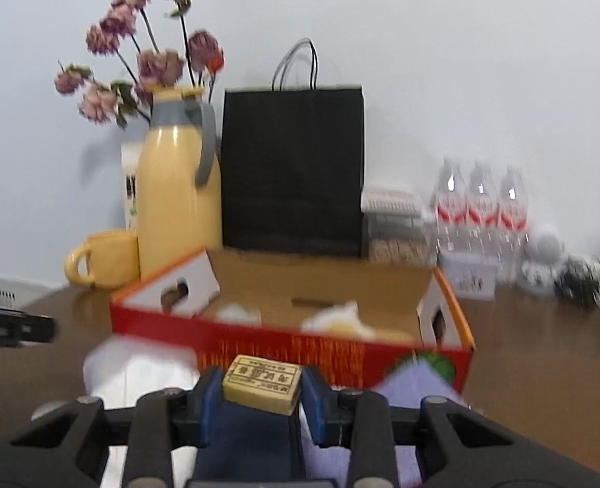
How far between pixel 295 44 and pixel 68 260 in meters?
0.578

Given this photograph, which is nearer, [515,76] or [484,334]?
[484,334]

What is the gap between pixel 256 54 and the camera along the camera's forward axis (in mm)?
721

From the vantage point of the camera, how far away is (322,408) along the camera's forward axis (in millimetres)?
99

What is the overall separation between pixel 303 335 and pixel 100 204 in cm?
78.7

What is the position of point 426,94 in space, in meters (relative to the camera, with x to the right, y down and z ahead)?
(0.245, -0.288, 0.673)

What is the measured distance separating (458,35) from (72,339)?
0.817 meters

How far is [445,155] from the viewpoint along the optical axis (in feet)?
2.262

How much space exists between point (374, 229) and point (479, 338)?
25.2cm

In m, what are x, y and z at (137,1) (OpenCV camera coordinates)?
(-0.270, -0.439, 0.540)

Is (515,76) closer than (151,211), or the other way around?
(151,211)

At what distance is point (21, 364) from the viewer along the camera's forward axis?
1.050ft

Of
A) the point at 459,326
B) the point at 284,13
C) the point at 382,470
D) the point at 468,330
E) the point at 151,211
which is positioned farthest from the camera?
the point at 284,13

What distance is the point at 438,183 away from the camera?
69.3 centimetres

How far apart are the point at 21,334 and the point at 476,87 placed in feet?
2.536

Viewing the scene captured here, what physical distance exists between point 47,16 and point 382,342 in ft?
3.911

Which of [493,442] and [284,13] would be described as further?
[284,13]

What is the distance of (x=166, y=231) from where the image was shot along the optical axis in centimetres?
55.3

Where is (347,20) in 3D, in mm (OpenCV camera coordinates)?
(102, -443, 670)

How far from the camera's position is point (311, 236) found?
0.658 metres

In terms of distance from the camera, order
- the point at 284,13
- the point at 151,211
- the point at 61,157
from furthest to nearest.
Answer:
the point at 61,157 → the point at 284,13 → the point at 151,211

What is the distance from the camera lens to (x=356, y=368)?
29.2 cm

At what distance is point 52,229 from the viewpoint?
3.045ft
